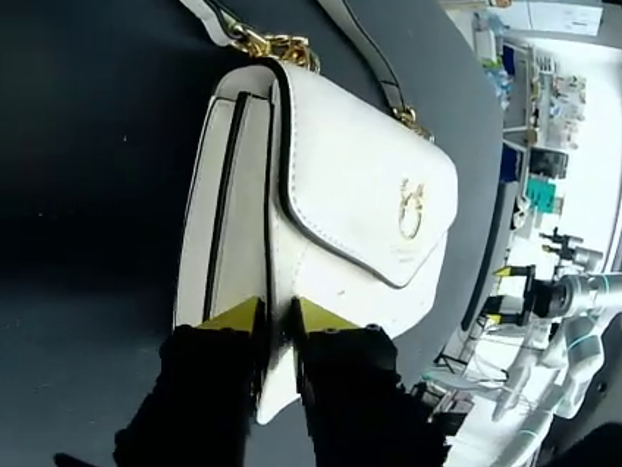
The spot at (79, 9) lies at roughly 7 centimeters from the camera.
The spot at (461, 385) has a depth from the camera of 187 centimeters.
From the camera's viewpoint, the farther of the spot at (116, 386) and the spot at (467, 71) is the spot at (467, 71).
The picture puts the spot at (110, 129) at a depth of 9 centimeters.
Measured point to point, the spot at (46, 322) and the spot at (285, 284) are 10 centimeters apart.
